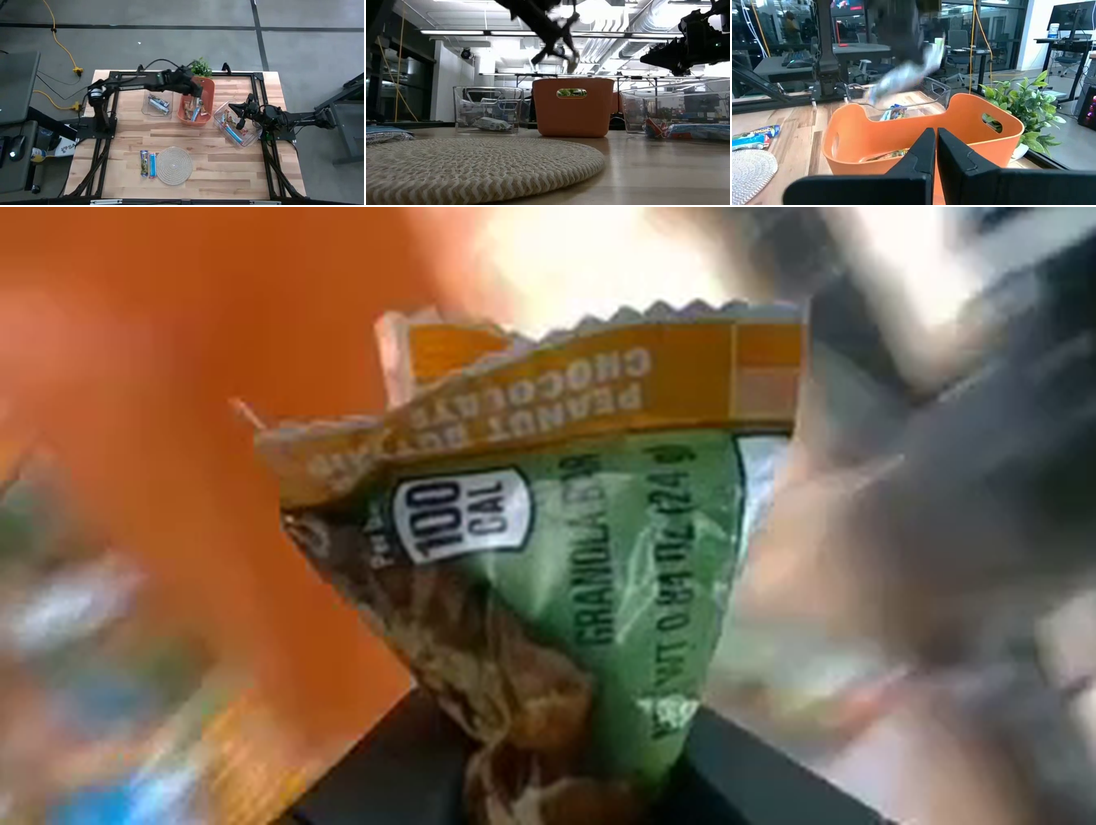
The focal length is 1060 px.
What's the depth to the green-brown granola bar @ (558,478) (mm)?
approximately 81 mm
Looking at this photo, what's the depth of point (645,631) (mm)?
approximately 82 mm
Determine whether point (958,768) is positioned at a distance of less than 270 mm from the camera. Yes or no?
no
